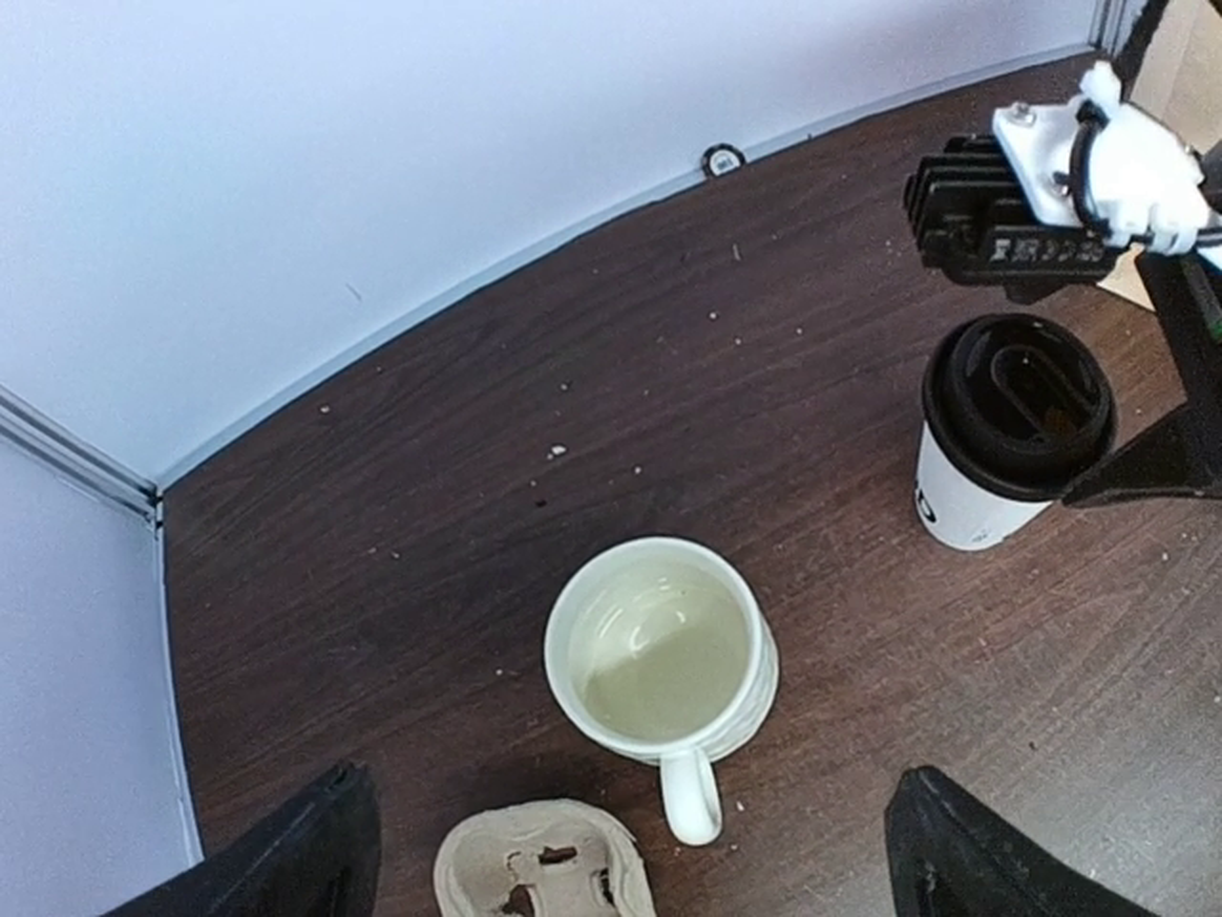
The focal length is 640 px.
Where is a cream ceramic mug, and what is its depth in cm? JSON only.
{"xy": [659, 650], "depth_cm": 32.8}
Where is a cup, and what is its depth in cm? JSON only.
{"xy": [1016, 396], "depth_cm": 22.3}
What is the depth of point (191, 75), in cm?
28.6
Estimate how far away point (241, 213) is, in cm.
37.9
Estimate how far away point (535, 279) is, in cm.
48.1
